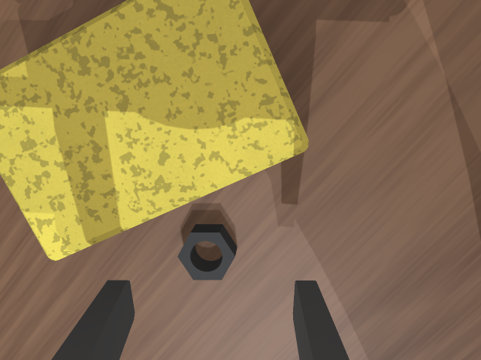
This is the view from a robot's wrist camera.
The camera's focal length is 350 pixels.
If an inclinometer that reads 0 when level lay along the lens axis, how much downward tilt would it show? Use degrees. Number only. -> 79
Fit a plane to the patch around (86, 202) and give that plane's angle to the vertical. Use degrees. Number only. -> 90
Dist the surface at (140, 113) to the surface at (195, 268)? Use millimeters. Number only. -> 66
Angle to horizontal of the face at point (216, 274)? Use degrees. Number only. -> 1
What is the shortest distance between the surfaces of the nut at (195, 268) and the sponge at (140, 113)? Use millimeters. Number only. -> 15
